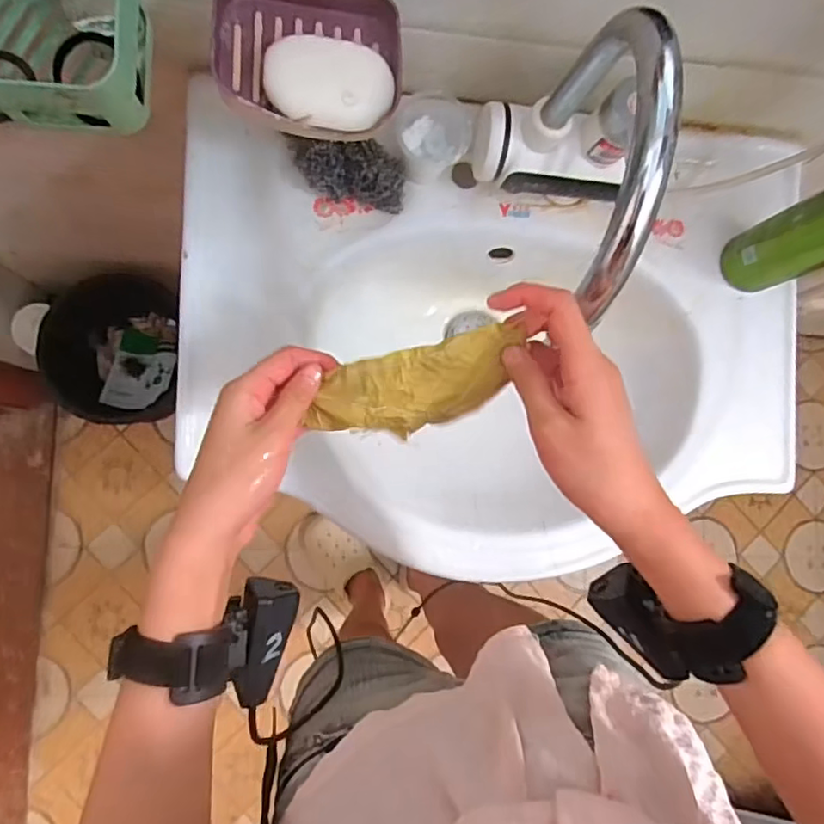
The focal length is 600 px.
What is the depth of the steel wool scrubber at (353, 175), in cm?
54.2
